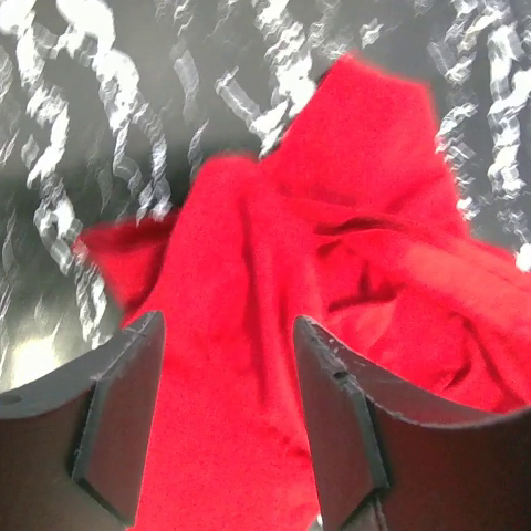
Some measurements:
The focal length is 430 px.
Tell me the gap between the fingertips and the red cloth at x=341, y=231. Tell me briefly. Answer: Around 7.6 inches to the red cloth.
